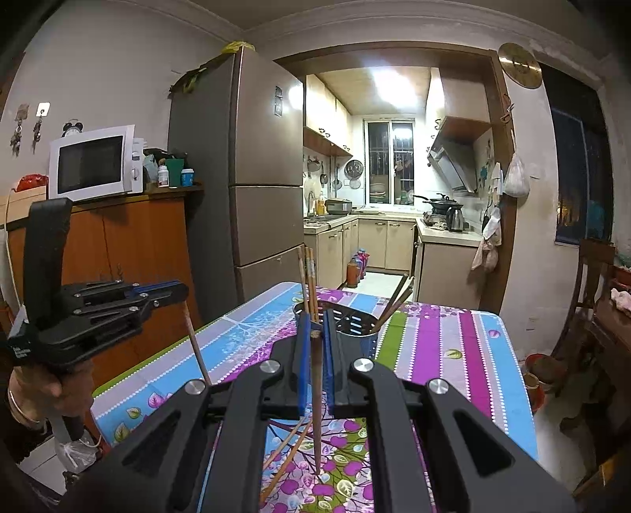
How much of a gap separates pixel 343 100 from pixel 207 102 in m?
2.33

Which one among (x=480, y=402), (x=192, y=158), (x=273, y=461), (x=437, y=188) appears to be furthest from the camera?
(x=437, y=188)

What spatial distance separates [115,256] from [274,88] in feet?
3.51

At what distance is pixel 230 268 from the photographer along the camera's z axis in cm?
105.0

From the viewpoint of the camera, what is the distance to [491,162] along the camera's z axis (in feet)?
4.45

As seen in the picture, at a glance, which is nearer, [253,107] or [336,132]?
[253,107]

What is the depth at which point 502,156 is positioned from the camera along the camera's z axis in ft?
3.58

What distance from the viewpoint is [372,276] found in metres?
3.20

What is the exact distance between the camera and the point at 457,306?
1.61m

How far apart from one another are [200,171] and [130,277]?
585mm

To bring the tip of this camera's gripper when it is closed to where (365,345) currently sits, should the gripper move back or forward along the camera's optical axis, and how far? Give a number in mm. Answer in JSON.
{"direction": "forward", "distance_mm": 201}

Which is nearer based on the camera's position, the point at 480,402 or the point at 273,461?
the point at 273,461

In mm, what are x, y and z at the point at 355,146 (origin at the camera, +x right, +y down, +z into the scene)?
(582, -1736, 3355)

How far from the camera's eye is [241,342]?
0.53 m

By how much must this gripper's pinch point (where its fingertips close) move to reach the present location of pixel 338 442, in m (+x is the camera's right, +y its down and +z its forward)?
(0.030, 0.229, 0.151)

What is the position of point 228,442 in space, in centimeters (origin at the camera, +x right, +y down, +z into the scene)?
(-2.2, 4.5, 4.5)

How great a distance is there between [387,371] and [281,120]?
1312mm

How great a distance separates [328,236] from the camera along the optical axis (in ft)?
6.96

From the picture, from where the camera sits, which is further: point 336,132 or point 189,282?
point 336,132

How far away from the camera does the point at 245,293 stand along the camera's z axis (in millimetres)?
1064

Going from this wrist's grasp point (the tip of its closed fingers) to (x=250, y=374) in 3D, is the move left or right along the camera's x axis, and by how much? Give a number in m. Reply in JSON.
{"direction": "left", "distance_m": 0.023}

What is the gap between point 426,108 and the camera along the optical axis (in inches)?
95.48

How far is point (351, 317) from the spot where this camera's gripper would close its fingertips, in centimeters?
29.2

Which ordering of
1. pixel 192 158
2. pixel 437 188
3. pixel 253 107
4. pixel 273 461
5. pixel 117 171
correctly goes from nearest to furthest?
pixel 273 461, pixel 117 171, pixel 253 107, pixel 192 158, pixel 437 188

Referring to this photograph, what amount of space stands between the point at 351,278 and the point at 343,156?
1.85 metres

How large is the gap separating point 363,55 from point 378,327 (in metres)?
1.78

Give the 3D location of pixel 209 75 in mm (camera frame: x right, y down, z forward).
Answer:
(-549, -940, 867)
